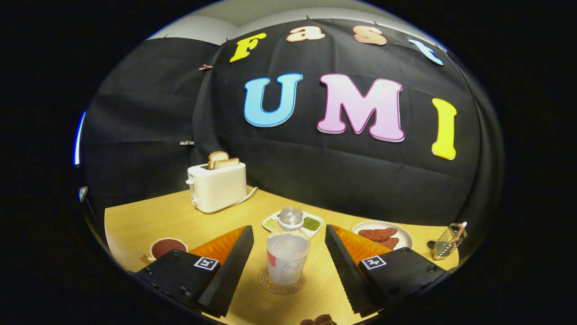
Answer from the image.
(1) Tell me: the small divided dish at [310, 223] or the bottle at [287, 257], which is nearer the camera?
Solution: the bottle
(2) Compute the depth of point [242, 223] in camera coordinates. No need to be exact.
Solution: 16 inches
(3) closest to cam between point [379, 115] and point [295, 68]?
Solution: point [379, 115]
(4) Which one is more distant from the lens: point [252, 188] or point [210, 221]?
Solution: point [252, 188]
(5) How far from the camera would you say point [242, 146] is? No need to be exact.
Solution: 28 inches
(6) distance from camera to point [311, 233]? No need to be exact.
Solution: 15 inches
